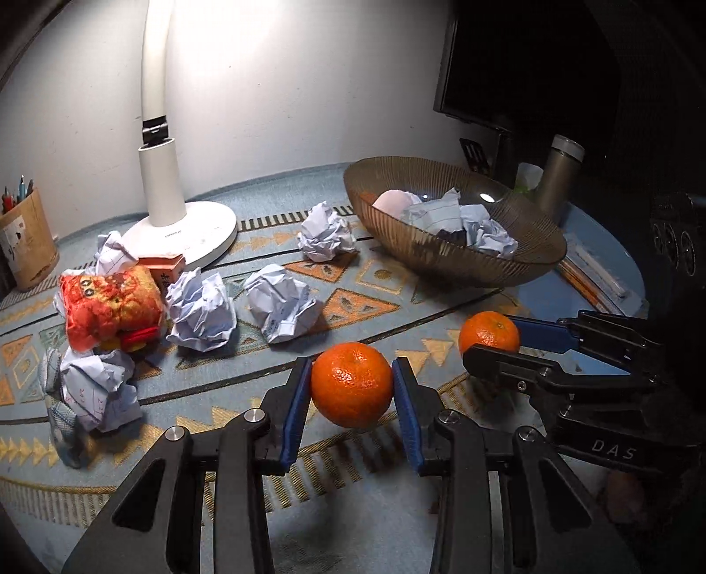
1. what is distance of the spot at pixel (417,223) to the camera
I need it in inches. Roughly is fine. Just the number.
8
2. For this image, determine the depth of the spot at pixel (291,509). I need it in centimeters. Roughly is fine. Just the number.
11
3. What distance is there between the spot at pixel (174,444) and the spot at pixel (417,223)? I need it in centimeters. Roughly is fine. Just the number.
21
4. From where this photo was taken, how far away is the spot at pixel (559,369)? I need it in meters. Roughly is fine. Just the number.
0.09
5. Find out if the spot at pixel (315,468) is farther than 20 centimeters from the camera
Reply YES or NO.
NO.
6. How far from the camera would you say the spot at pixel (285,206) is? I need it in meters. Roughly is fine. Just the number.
0.35
